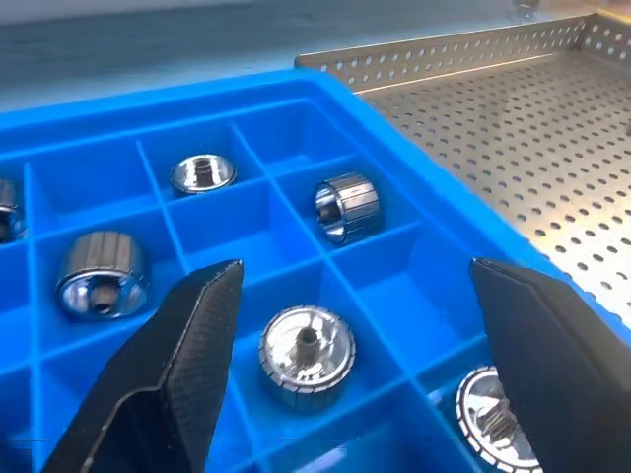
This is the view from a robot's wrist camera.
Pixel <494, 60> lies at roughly 0.408 m from the camera.
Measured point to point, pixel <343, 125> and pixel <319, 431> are 0.155 m apart.
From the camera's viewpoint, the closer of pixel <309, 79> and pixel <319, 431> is pixel <319, 431>.
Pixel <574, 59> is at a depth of 0.444 m.
